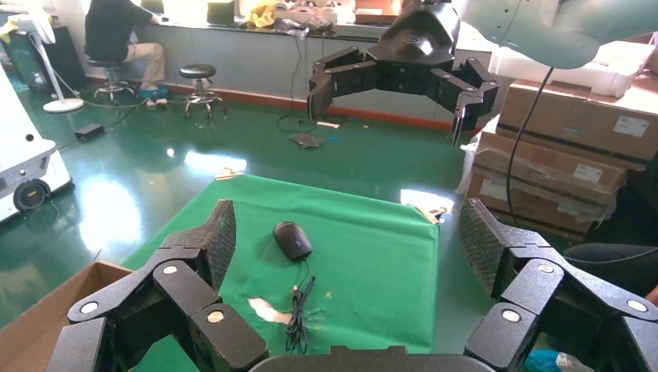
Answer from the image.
> does the point at (581, 198) exceed 3 m in distance from the camera
(Y/N)
N.
> Estimate depth: the mouse. No need to be exact.
~0.73 m.
